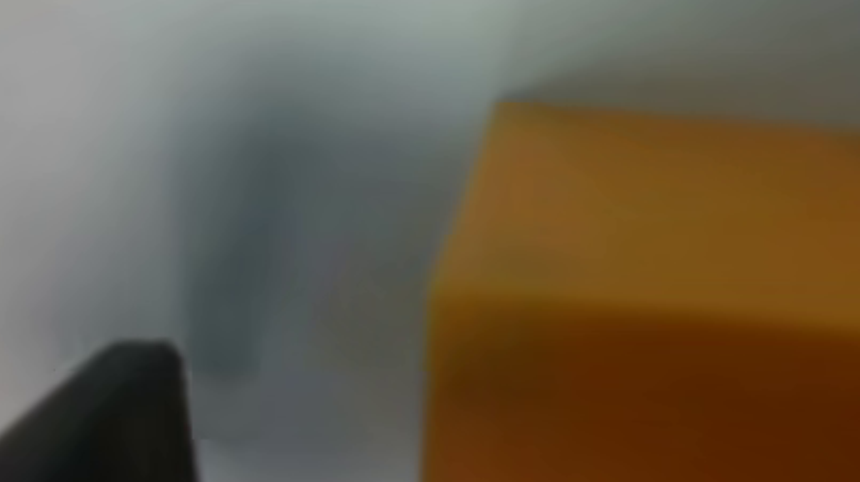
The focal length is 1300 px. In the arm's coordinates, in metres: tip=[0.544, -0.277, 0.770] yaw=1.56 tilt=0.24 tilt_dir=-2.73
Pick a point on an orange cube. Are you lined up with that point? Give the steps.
Orange cube: at (724, 323)
Spot straight below the gripper: (564, 389)
Gap right in the image ~ 0.012 m
Gap up in the image ~ 0.018 m
Image right, in the arm's axes = (cos(yaw), sin(yaw)) = (cos(1.56), sin(1.56)) = (0.011, 1.000)
Image up, in the arm's axes = (-sin(yaw), cos(yaw)) = (-1.000, 0.011)
Move = gap right * image right + gap up * image up = 0.012 * (0.011, 1.000) + 0.018 * (-1.000, 0.011) = (-0.018, 0.012) m
Goal = tip + move = (0.544, -0.277) + (-0.018, 0.012) = (0.526, -0.265) m
Length of the move = sqrt((-0.018)**2 + 0.012**2) = 0.022 m
Lined up (within 0.02 m)? 0.022 >= 0.02, so no
